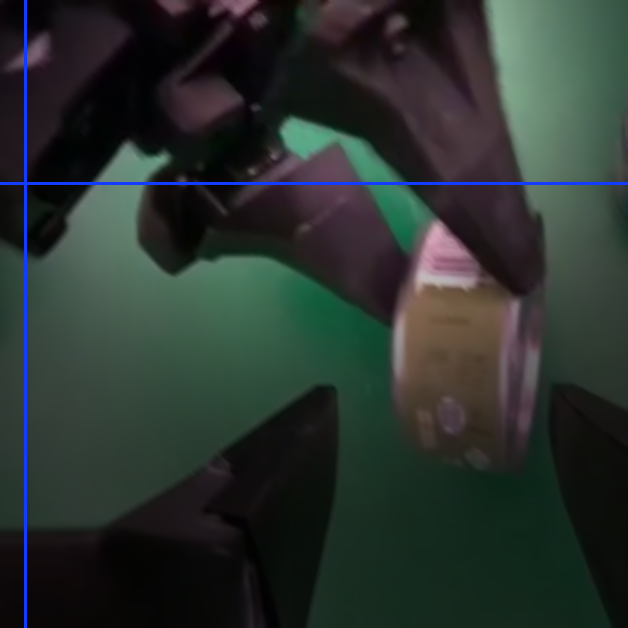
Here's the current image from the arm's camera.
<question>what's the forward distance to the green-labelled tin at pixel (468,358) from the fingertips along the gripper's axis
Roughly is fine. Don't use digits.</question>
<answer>four centimetres</answer>
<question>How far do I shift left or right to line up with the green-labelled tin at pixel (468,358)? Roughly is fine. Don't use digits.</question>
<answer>right one centimetre</answer>
